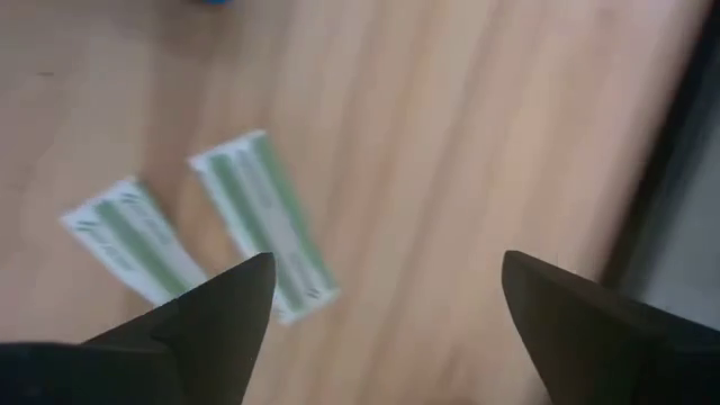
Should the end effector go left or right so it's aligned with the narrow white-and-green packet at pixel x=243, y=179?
left
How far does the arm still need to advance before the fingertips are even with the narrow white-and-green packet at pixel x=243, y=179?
about 2.5 inches
